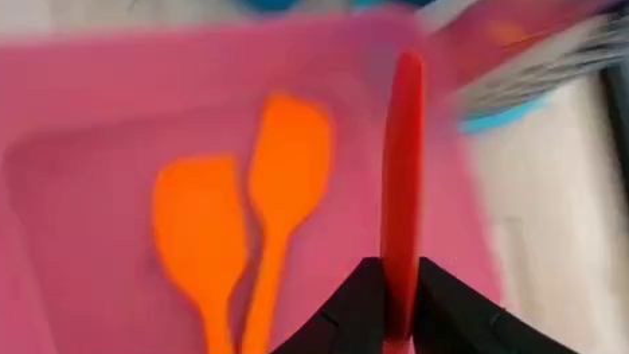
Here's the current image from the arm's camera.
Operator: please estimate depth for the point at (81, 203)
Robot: Approximately 19.7 centimetres.
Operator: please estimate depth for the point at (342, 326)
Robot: Approximately 6.8 centimetres.
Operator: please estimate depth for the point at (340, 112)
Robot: Approximately 24.6 centimetres.
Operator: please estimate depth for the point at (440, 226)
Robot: Approximately 25.8 centimetres.
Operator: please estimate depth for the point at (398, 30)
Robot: Approximately 23.3 centimetres.
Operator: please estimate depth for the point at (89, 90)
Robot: Approximately 20.6 centimetres.
